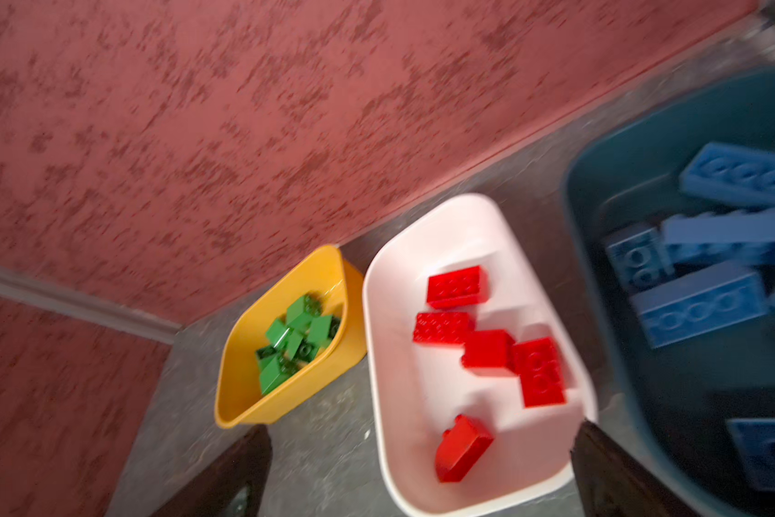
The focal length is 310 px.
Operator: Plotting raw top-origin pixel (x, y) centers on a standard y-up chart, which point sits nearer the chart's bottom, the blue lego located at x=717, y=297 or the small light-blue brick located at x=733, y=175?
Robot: The small light-blue brick.
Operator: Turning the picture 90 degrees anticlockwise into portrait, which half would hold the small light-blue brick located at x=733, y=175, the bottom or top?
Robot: Top.
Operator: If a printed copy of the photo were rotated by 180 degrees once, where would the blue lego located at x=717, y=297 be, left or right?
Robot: Left.
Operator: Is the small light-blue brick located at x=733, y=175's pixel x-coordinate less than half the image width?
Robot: No.
